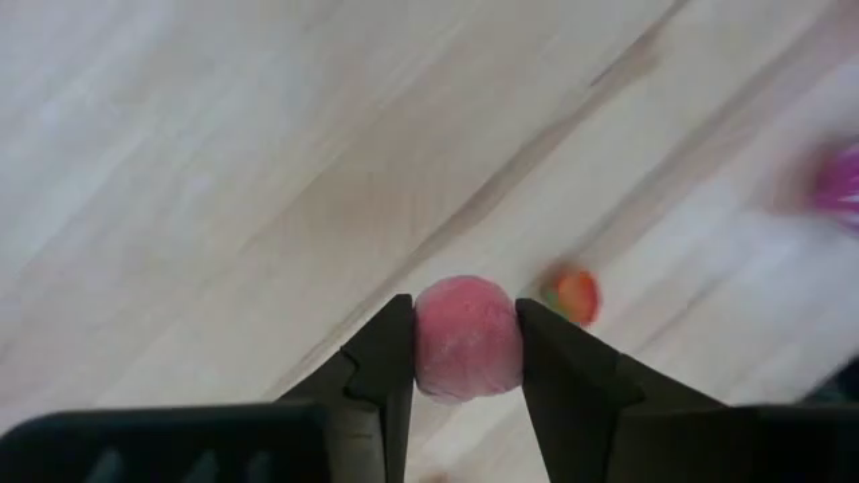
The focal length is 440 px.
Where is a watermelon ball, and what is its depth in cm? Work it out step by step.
Pixel: (470, 336)
Edges: (467, 276), (469, 398)
Size in pixels = sqrt((469 - 467)^2 + (398 - 276)^2) = 122 px
Physical size: about 2.5 cm
Distance = focal length * physical size / size in pixels = 440 * 2.5 / 122 = 9.0 cm
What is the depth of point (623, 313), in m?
0.203
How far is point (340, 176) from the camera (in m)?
0.157
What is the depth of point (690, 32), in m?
0.167
